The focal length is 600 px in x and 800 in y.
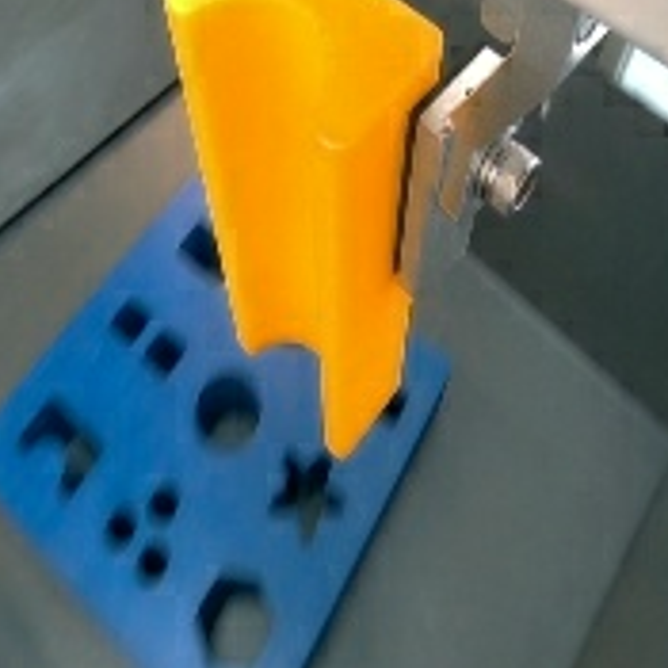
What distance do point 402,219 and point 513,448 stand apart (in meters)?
0.342

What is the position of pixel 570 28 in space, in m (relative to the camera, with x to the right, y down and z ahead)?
(0.035, -0.034, 0.086)

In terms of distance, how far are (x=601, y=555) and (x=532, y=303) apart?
15.0 cm

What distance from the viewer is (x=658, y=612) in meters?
0.369

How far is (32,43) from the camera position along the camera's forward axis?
497 mm

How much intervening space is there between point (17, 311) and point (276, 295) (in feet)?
1.250

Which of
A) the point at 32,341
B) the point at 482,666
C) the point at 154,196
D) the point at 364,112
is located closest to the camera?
the point at 364,112

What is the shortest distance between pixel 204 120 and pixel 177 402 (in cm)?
27.7

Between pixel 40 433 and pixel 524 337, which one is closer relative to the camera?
pixel 40 433

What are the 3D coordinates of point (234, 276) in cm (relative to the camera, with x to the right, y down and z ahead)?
(-2.8, -1.2, 16.5)

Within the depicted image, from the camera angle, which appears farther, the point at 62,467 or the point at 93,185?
the point at 93,185

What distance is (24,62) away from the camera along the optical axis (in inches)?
19.44

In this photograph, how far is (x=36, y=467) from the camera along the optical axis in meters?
0.367

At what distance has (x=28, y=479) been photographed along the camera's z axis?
0.364 meters

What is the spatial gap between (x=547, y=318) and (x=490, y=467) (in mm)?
110

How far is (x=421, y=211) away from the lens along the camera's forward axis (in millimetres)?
116

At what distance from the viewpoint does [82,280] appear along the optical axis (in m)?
0.480

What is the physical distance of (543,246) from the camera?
17.98 inches

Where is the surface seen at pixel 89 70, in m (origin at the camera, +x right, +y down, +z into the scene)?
(-0.221, -0.179, 0.522)

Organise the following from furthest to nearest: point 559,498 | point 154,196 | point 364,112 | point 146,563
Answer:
point 154,196 → point 559,498 → point 146,563 → point 364,112

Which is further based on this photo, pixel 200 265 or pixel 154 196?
pixel 154 196

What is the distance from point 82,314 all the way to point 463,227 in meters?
0.353

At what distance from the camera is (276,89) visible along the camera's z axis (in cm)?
12.4
